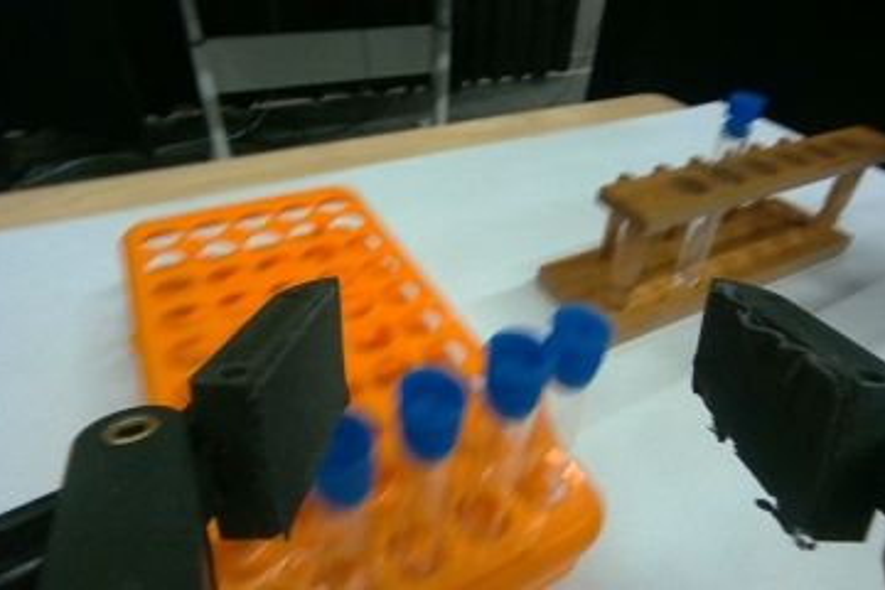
Planning a pinch grasp on the blue cap at (433, 397): how wide is it?
approx. 0.012 m
Which of these is closer to the viewer: the orange rack at (212, 259) or the wooden rack at (773, 239)?
the orange rack
What's the biggest dimension of the blue cap at (433, 397)?
approx. 0.020 m
